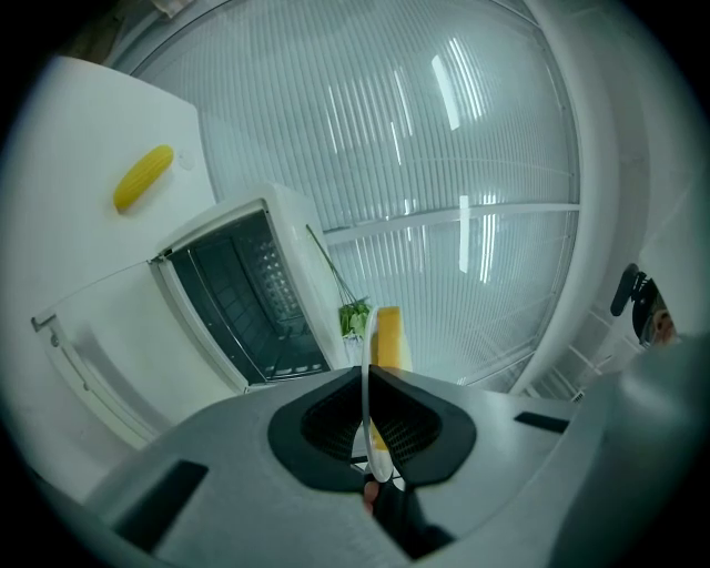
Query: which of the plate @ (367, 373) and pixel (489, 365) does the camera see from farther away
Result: pixel (489, 365)
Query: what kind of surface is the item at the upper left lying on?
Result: It's lying on a smooth, plain white surface.
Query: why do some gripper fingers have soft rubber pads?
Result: Soft rubber adds grip and helps avoid damaging the object being held.
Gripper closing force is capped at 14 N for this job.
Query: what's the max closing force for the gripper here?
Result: 14 N
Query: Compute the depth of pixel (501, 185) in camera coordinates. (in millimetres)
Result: 391 millimeters
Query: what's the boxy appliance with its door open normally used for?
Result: It's normally used for heating or cooking food.
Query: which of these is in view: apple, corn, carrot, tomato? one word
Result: Corn
